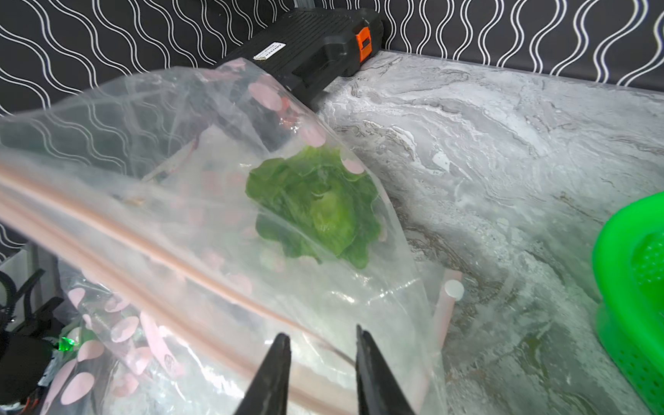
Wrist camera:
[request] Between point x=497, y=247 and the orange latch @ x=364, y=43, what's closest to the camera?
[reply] point x=497, y=247
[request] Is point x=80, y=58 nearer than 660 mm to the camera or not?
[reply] yep
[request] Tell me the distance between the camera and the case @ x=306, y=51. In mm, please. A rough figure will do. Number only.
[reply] 493
